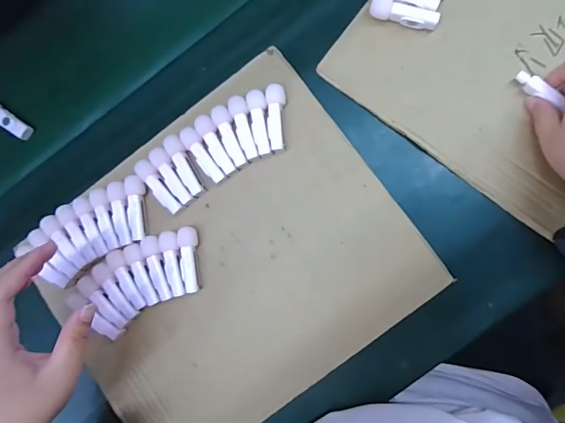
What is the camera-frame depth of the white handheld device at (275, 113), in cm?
39.1
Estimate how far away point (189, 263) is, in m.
0.385
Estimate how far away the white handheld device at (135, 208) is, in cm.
39.5
